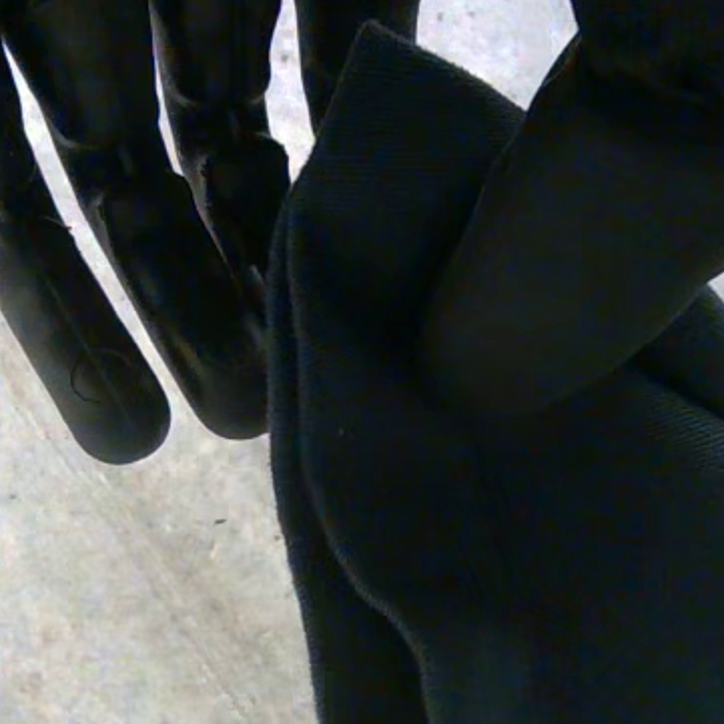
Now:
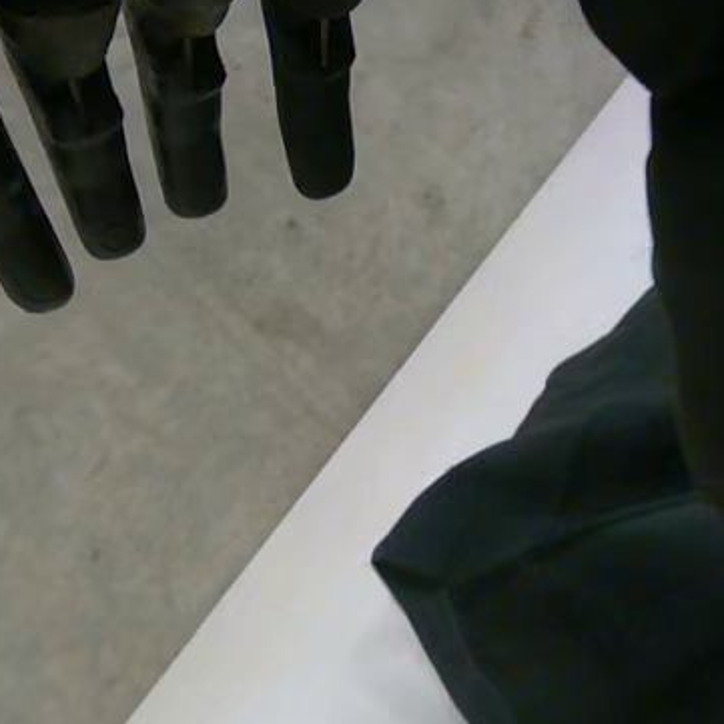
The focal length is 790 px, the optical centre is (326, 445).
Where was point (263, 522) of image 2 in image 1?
out of view
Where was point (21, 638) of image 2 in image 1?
out of view
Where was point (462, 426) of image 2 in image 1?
out of view
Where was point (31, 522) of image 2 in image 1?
out of view
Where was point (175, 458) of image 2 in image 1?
out of view
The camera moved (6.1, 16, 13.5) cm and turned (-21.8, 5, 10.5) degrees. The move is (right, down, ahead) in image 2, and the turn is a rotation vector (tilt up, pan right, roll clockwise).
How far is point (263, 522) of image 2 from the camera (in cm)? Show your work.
In image 1: out of view, so can't triangulate
Estimated depth ≈ 65.3 cm
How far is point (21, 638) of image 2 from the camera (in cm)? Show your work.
In image 1: out of view, so can't triangulate
Estimated depth ≈ 58.4 cm
